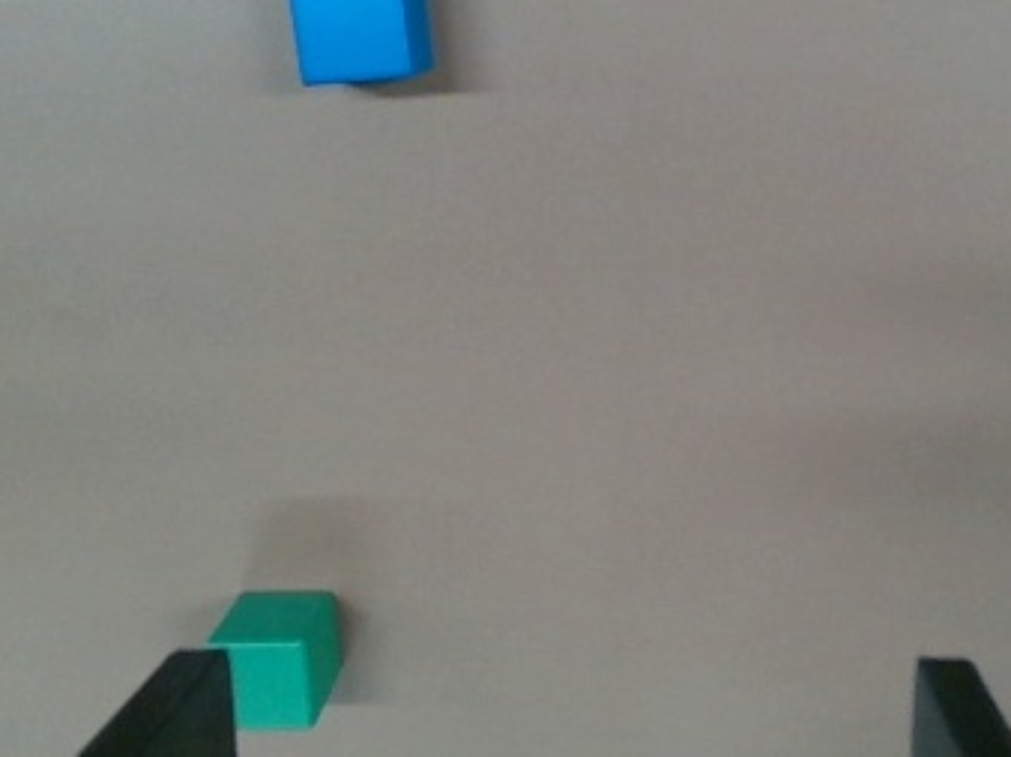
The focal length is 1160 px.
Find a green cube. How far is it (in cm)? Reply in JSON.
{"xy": [282, 656], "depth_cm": 55.6}
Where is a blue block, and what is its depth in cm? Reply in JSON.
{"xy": [357, 22], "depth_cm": 48.7}
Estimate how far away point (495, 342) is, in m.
0.57
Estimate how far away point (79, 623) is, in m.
0.61
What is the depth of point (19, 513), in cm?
59.0
